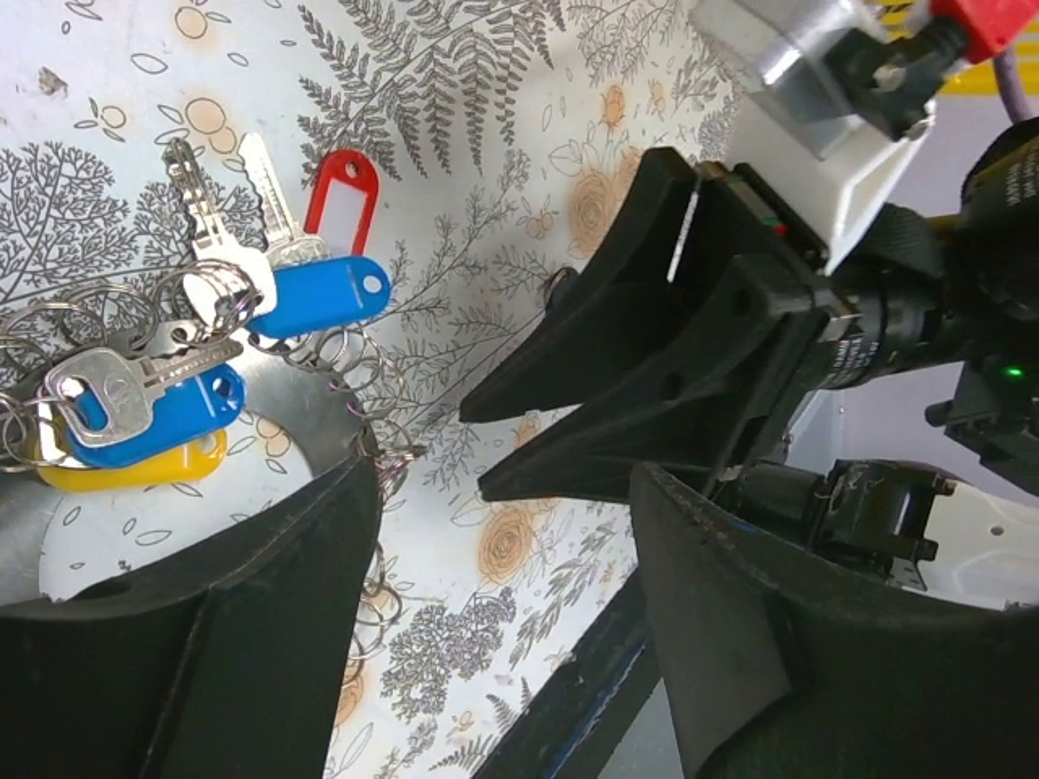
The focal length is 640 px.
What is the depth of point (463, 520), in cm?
29.2
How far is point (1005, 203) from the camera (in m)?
0.18
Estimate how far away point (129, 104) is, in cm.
16.7
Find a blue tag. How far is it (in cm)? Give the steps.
Location: (330, 292)
Opposite edges: (309, 264), (324, 330)
Size in pixels = sqrt((324 - 309)**2 + (330 - 264)**2) = 68 px
Real size ~ 2.2 cm
Distance = focal length * real size / size in pixels = 640 * 2.2 / 68 = 20.7 cm
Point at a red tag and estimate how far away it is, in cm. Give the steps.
Location: (348, 179)
Opposite edges: (331, 248), (355, 152)
Size in pixels = sqrt((355 - 331)**2 + (248 - 152)**2) = 99 px
Real size ~ 3.4 cm
Distance = focal length * real size / size in pixels = 640 * 3.4 / 99 = 22.0 cm
